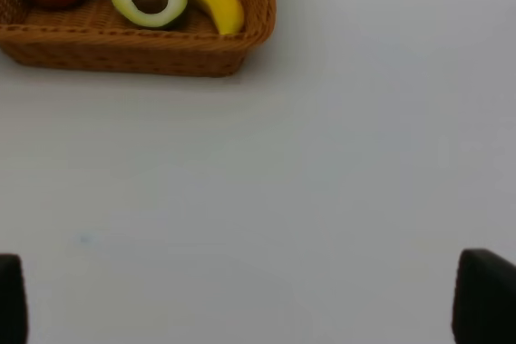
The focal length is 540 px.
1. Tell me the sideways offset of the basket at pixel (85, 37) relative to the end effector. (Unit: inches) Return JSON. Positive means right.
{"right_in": -5.0}
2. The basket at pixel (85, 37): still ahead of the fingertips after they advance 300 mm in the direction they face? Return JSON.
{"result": true}
